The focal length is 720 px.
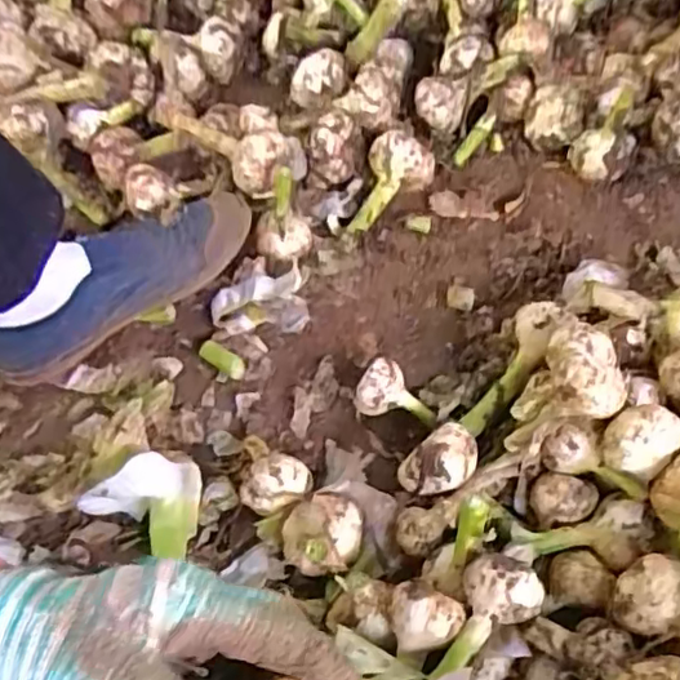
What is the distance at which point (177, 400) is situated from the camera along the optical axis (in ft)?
1.96

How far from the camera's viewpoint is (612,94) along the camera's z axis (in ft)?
2.29

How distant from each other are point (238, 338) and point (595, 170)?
0.37 metres

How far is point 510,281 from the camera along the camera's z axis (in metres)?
0.65

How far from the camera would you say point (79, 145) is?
2.442 ft

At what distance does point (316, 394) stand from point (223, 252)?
14.8 cm

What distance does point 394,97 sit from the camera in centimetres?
72.8

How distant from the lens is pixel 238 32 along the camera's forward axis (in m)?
0.83

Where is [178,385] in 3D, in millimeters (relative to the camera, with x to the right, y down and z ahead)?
(-129, 44, 607)

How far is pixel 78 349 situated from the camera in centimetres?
62.0

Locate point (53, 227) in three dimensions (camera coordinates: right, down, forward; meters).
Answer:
(-0.195, -0.068, 0.548)

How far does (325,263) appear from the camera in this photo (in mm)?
686

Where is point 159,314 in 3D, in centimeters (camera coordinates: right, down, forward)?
(-15.1, -1.3, 65.1)

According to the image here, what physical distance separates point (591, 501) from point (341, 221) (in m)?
0.36

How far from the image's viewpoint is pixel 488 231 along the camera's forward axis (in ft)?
2.25

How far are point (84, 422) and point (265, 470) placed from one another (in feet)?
0.62

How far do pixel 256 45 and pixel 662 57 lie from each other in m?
0.41
